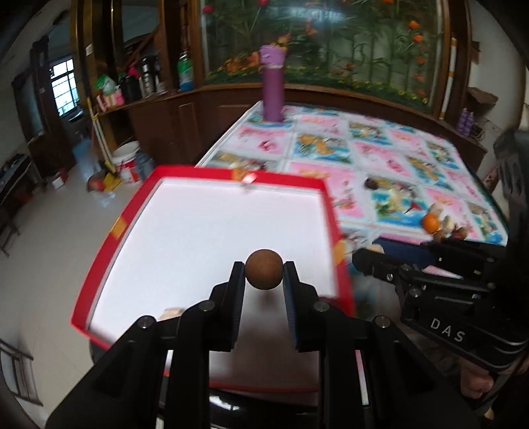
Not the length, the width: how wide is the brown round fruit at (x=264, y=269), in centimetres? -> Approximately 2.1 centimetres
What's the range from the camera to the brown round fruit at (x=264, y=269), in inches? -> Approximately 4.3 inches
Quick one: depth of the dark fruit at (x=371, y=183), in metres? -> Approximately 0.302 metres
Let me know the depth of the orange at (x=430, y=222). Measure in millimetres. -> Approximately 228 millimetres
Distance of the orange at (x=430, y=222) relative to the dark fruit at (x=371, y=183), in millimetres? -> Approximately 122 millimetres
